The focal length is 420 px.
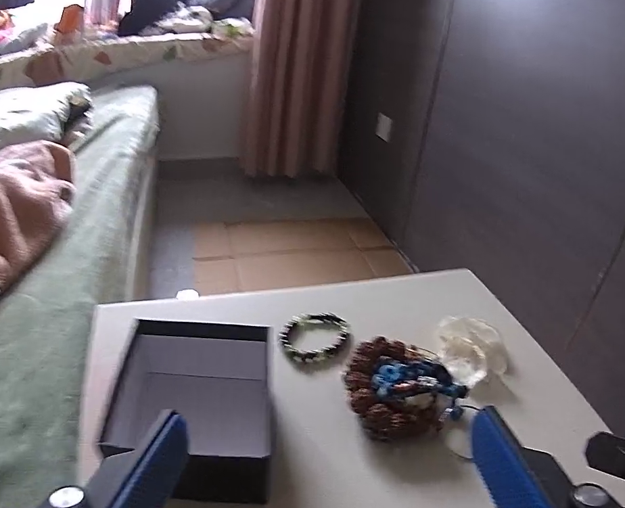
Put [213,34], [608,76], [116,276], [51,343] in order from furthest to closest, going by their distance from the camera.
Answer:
[213,34] → [608,76] → [116,276] → [51,343]

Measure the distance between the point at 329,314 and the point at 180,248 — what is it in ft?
3.407

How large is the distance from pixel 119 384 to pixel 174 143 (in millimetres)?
1687

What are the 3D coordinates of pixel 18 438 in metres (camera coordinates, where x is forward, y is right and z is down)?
(0.240, -0.231, 0.134)

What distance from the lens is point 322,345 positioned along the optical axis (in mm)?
376

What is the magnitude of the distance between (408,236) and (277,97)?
78.4 centimetres

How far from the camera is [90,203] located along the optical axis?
1.944 ft

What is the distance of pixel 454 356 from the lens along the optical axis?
1.226 ft

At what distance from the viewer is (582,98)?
0.658 m

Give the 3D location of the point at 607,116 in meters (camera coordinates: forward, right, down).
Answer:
(0.604, 0.541, -0.276)

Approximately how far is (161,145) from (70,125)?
91.1 cm

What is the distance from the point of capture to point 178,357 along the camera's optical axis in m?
0.312

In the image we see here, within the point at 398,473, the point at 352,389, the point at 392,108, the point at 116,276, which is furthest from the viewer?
the point at 392,108

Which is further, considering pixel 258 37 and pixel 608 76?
pixel 258 37

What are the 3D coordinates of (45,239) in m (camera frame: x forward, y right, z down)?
(0.459, -0.345, -0.029)

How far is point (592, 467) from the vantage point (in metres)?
0.149

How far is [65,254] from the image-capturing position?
467 millimetres

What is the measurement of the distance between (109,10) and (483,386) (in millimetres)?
2572

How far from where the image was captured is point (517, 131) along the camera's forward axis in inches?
33.58

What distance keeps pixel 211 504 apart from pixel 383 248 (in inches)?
50.42

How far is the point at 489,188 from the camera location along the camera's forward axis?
965 millimetres

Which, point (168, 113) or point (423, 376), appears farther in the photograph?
point (168, 113)
